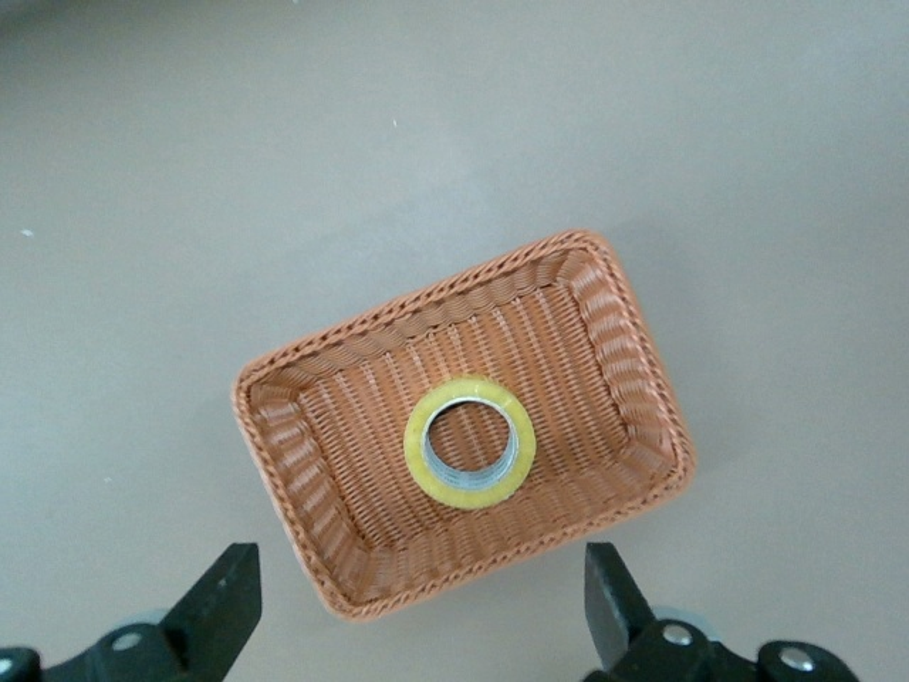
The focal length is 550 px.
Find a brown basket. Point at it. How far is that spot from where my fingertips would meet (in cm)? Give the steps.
Where the fingertips would meet: at (424, 555), depth ≈ 16.4 cm
Brown basket: at (541, 320), depth ≈ 51.1 cm
Forward = object depth − fingertip depth = 51.1 − 16.4 = 34.7 cm
Right of the fingertips ≈ 8.7 cm
Down from the fingertips ≈ -8.7 cm
Straight-line distance = √(forward² + right² + down²) = √(34.7² + 8.7² + (-8.7)²) = 36.8 cm
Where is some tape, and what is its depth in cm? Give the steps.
Location: (459, 489)
Edge pixels: (440, 502), (499, 385)
Span in pixels = √((499 − 440)² + (502 − 385)²) = 131 px
Real span ≈ 11.1 cm
Distance from the camera = focal length × real span / span in pixels = 550 × 11.1 / 131 = 46.6 cm
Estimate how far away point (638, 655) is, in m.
0.099
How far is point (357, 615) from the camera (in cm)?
46.9
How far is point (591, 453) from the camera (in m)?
0.517
